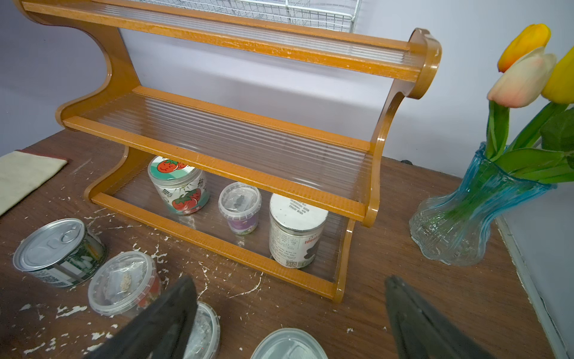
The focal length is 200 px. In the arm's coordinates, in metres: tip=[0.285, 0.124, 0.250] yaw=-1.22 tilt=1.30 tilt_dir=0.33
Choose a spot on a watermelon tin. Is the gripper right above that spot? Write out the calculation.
Watermelon tin: pixel (287, 344)
Going straight down, the gripper lands at: (280, 346)
Gap right in the image ≈ 0.007 m
Gap up in the image ≈ 0.001 m
Image right, in the arm's axes = (cos(yaw), sin(yaw)) = (cos(-1.22), sin(-1.22)) = (0.344, -0.939)
Image up, in the arm's axes = (-sin(yaw), cos(yaw)) = (0.939, 0.344)
Move = gap right × image right + gap up × image up = 0.007 × (0.344, -0.939) + 0.001 × (0.939, 0.344) = (0.003, -0.006) m
Goal = tip + move = (0.285, 0.124) + (0.003, -0.006) = (0.288, 0.118) m
Length of the move = √(0.003² + (-0.006)²) = 0.007 m
Lined up (within 0.02 m)? 0.007 < 0.02, so yes
